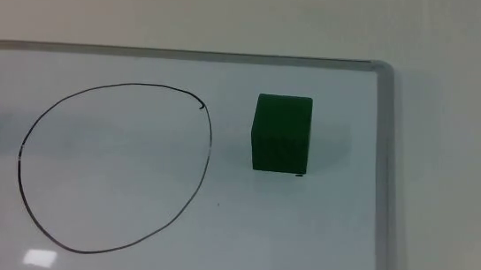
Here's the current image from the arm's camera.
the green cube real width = 2.0 inches
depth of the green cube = 17.7 inches
